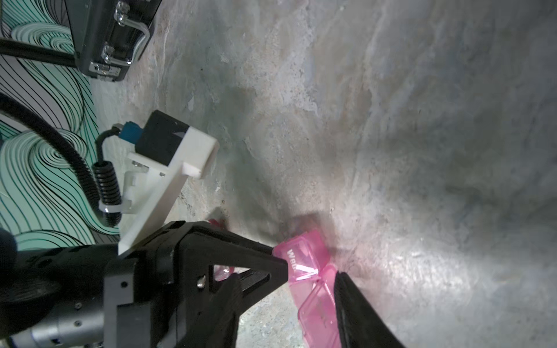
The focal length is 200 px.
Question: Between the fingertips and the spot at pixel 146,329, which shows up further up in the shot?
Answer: The fingertips.

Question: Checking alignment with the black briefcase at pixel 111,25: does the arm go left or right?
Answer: Left.

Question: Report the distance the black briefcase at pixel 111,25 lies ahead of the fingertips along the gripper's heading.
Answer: 284 millimeters.

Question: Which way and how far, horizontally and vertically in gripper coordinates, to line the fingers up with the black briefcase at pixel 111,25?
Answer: 256 millimeters to the left, 140 millimeters up.

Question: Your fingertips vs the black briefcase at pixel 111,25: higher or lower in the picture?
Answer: Lower.

